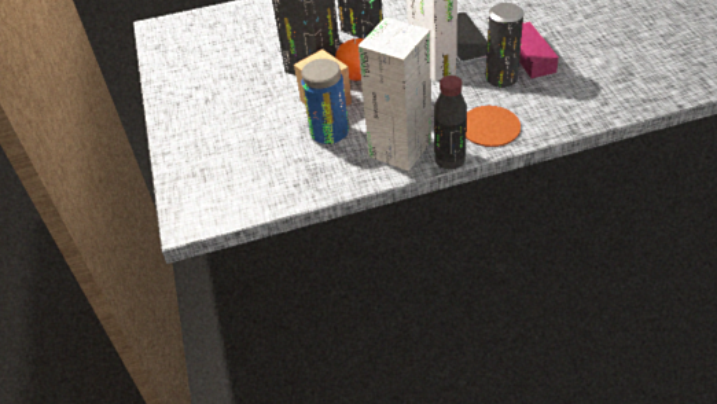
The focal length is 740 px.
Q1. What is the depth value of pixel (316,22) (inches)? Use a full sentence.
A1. Pixel (316,22) appears at a camera distance of 45 in.

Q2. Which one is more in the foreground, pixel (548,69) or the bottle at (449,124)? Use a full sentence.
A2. Of pixel (548,69) and the bottle at (449,124), the camera is closer to the bottle at (449,124).

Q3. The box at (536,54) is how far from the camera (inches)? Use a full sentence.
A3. Along the camera's viewing axis, the box at (536,54) is 47 in out.

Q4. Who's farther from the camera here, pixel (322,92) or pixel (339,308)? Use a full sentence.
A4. When pixel (322,92) and pixel (339,308) are compared by camera distance, the farther is pixel (339,308).

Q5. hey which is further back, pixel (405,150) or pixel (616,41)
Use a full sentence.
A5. Given pixel (405,150) and pixel (616,41), the farther one from the lens is pixel (616,41).

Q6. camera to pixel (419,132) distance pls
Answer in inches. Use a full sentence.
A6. The range from the camera to pixel (419,132) is 42 in.

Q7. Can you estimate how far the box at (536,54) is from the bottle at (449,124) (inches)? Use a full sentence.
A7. The direct distance between the bottle at (449,124) and the box at (536,54) works out to 11 in.

